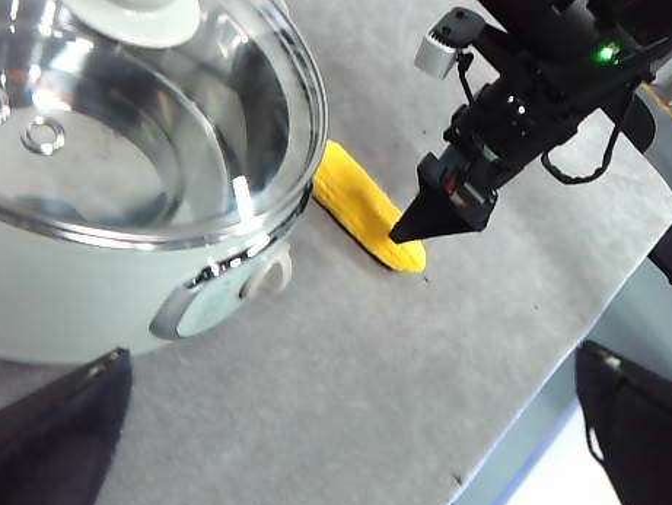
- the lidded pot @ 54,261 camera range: 27cm
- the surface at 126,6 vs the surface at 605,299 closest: The surface at 126,6
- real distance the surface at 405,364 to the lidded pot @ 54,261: 28cm
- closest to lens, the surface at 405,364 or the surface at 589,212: The surface at 405,364
